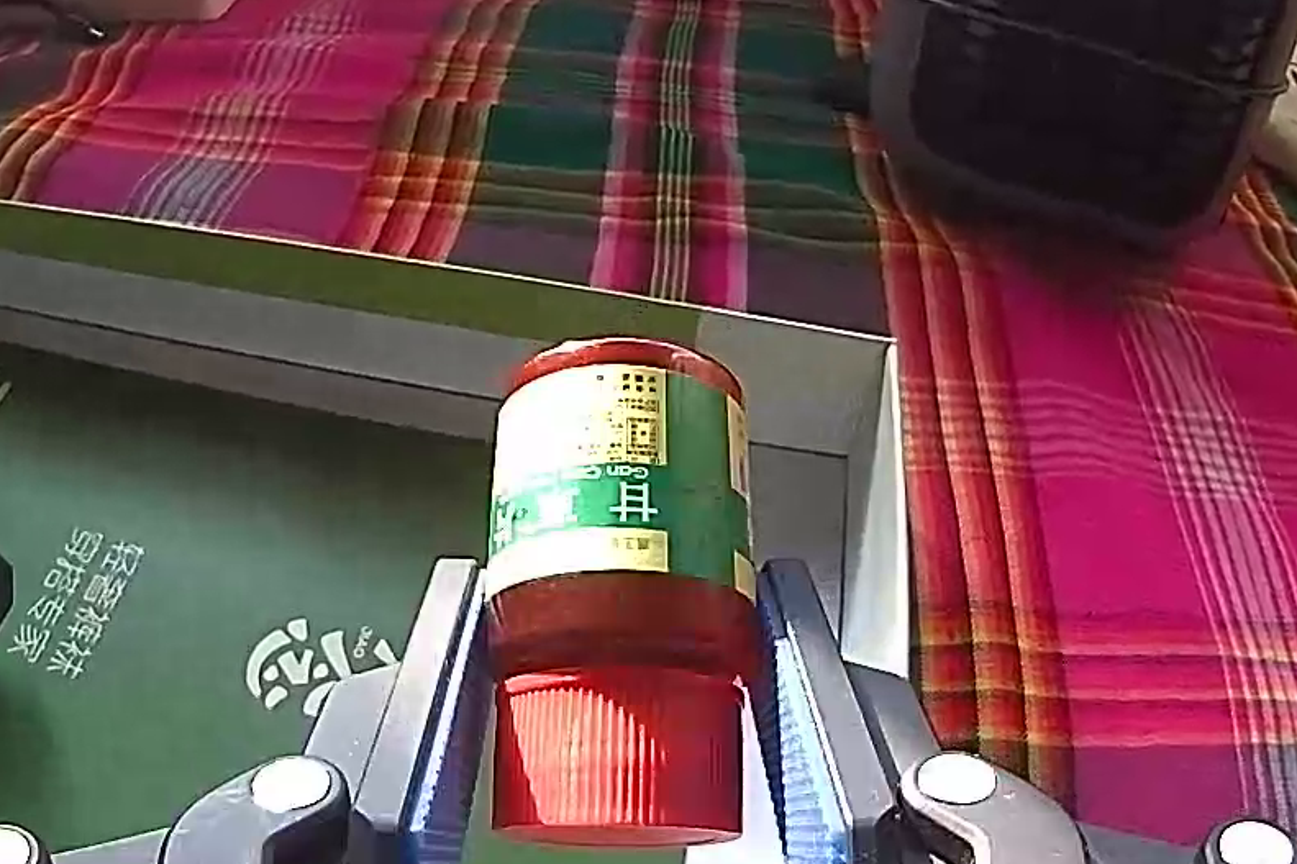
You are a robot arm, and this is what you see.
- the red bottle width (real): 2.8 centimetres
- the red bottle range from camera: 10.6 centimetres
